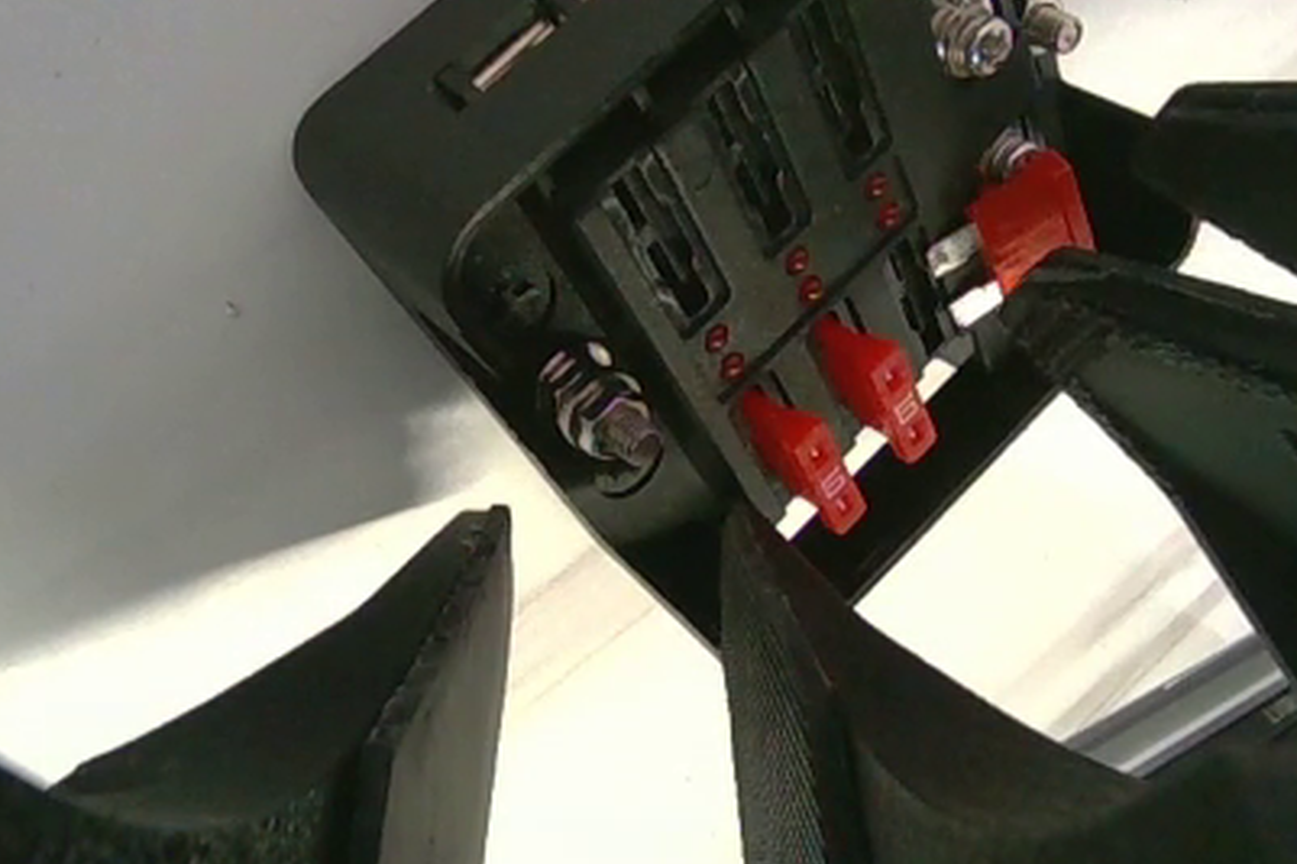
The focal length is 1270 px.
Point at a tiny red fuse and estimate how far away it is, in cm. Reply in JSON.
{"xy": [1026, 218], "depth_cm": 15.1}
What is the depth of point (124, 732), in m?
0.149
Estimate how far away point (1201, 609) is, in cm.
34.0
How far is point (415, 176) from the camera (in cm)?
11.1
